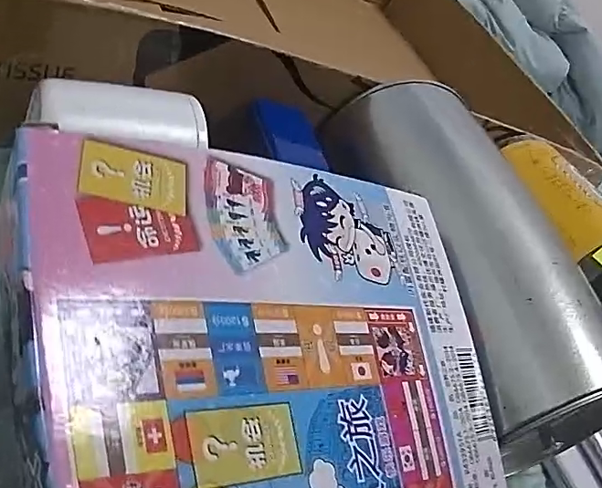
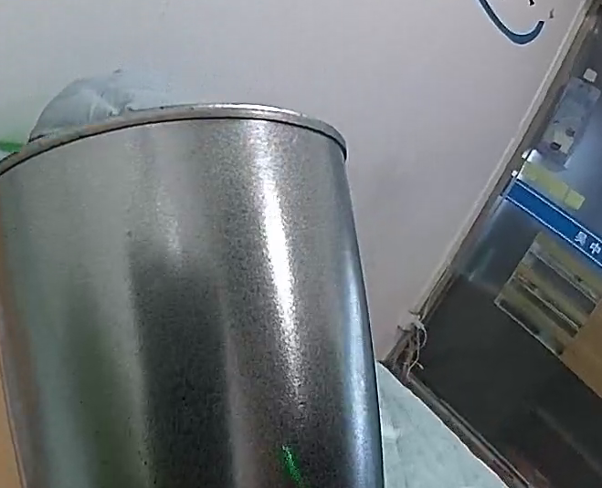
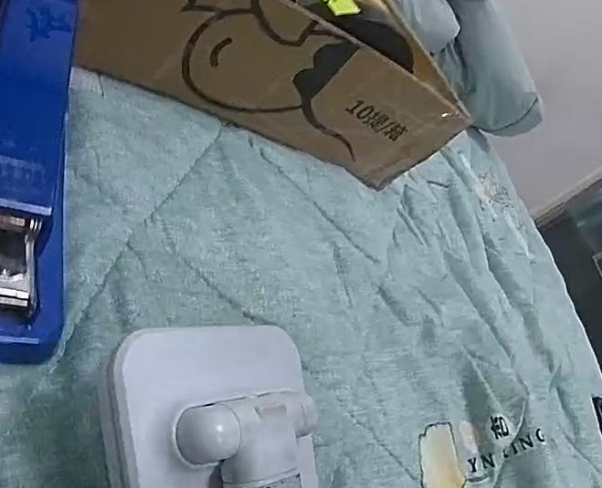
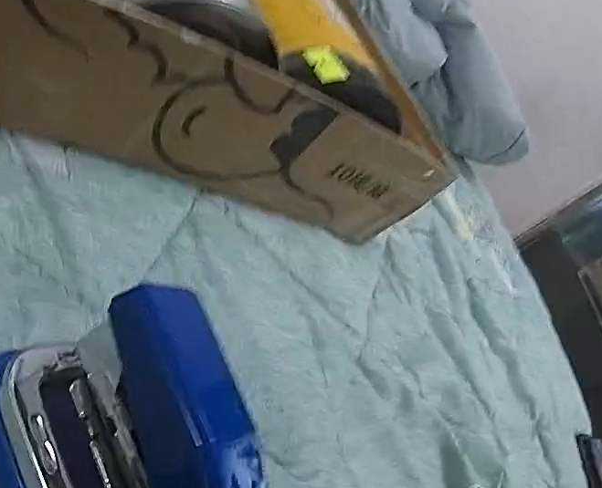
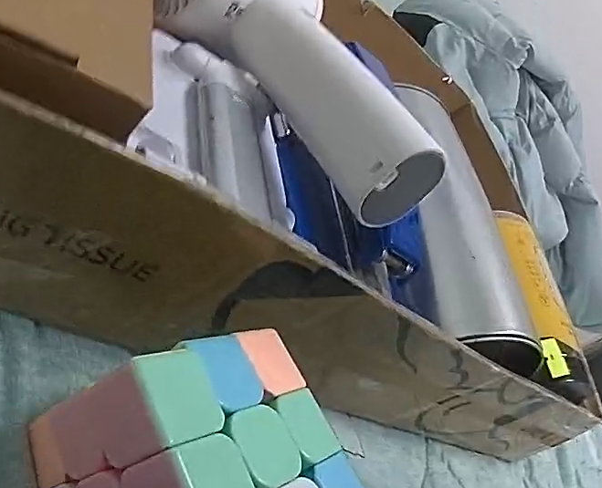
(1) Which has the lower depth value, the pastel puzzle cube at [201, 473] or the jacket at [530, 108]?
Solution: pastel puzzle cube
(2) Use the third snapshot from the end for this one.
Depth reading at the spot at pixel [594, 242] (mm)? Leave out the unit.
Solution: 2478
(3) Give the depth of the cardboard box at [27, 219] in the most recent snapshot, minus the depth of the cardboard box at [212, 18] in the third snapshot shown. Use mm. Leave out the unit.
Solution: -104
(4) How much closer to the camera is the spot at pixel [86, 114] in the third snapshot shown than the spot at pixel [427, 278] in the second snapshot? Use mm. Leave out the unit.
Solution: 2496
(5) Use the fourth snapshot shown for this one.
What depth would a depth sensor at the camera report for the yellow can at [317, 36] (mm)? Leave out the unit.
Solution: 263
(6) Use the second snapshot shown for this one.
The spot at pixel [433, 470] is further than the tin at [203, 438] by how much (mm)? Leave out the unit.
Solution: 550
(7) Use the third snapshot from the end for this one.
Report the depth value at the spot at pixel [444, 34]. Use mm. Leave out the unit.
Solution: 673
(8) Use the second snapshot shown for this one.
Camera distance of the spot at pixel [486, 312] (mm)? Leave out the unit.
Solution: 2678
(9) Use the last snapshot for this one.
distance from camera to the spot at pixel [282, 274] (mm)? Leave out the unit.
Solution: 155
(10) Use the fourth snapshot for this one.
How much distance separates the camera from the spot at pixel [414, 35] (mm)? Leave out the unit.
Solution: 649
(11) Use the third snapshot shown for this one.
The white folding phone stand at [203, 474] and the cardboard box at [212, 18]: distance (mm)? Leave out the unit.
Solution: 186
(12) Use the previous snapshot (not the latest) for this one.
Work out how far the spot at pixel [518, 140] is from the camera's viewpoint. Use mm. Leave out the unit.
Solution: 695
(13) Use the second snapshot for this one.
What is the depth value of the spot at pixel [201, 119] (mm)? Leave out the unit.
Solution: 96
